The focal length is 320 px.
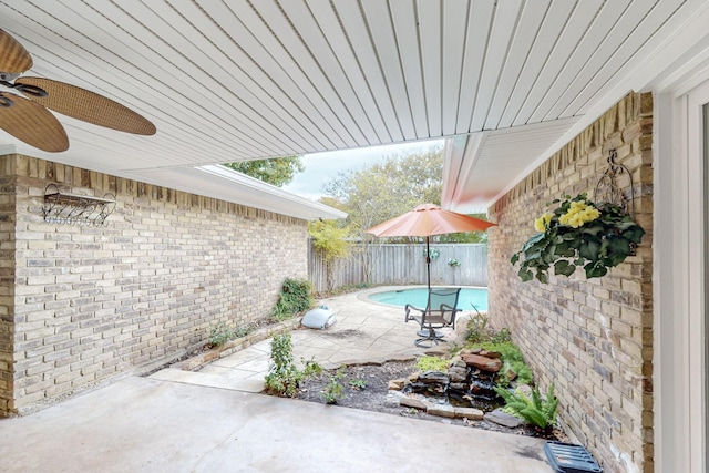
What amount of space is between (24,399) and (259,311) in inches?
151

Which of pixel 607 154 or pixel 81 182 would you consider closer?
pixel 607 154

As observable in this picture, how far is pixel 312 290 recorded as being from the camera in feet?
27.3

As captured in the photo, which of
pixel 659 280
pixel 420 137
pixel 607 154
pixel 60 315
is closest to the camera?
pixel 659 280

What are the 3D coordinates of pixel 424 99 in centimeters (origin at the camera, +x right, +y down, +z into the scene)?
(43, -85, 194)

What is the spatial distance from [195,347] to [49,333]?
6.41 ft

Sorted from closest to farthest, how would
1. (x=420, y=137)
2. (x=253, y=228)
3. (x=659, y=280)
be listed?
1. (x=659, y=280)
2. (x=420, y=137)
3. (x=253, y=228)

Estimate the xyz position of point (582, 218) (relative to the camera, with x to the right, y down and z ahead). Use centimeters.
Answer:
(123, -10, 171)

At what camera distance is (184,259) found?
15.5 feet

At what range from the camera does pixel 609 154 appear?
1954 mm

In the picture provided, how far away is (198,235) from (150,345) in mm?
1714

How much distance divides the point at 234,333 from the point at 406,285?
8578 mm

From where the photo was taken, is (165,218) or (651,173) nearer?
(651,173)

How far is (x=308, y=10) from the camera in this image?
1.21 metres

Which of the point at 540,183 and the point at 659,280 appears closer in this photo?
the point at 659,280

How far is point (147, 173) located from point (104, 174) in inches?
16.9

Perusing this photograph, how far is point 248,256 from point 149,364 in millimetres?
2646

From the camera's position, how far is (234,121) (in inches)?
89.4

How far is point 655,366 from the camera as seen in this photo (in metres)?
1.60

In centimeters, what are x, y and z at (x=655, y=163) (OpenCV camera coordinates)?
(153, -37, 160)

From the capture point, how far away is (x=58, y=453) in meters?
2.34

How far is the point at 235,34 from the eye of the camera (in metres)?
1.35

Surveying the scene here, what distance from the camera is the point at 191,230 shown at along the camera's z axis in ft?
16.1
